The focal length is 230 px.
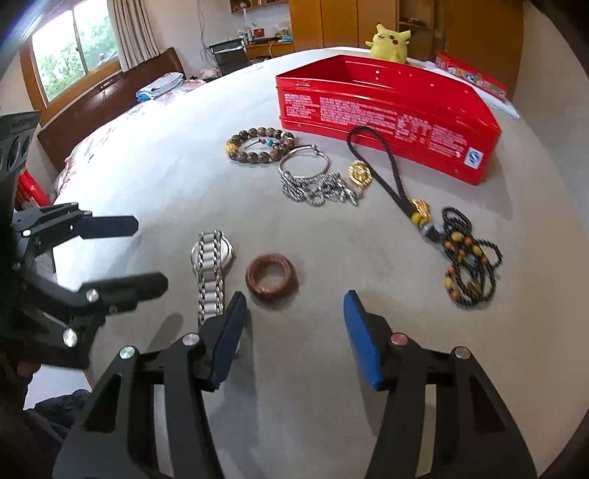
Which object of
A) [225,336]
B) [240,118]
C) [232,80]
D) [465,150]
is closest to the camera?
[225,336]

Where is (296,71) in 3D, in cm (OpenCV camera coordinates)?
(0.0, -21.8, 23.1)

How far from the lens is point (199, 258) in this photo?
0.143 metres

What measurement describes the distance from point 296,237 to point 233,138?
158 mm

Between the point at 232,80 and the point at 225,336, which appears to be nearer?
the point at 225,336

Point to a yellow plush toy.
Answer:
(390,44)

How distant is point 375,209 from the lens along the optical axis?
0.162 metres

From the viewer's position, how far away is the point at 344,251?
143 mm

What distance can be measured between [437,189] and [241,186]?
17.7cm

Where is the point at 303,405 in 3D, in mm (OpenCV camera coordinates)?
(4, 83, 92)

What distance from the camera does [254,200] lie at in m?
0.178

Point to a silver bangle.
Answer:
(303, 160)

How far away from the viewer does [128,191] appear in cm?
21.4

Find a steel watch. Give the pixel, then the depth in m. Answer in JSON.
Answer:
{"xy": [211, 265], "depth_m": 0.139}

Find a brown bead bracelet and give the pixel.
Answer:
(259, 144)

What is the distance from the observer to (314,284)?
0.132 m

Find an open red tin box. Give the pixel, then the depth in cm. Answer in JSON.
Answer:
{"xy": [390, 114], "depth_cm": 17.5}

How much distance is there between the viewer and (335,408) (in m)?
0.089

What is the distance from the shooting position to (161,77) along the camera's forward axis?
5.180 ft

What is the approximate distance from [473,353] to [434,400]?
3.8 centimetres

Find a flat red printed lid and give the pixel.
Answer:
(471, 75)

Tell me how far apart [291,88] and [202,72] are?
2.829 metres

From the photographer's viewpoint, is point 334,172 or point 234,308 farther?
point 334,172
